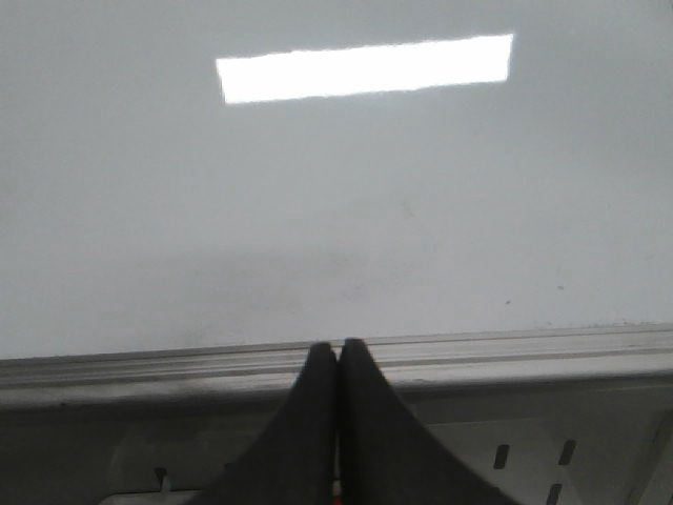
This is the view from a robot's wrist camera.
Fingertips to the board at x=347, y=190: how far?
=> The gap from the gripper tips to the board at x=347, y=190 is around 0.116 m.
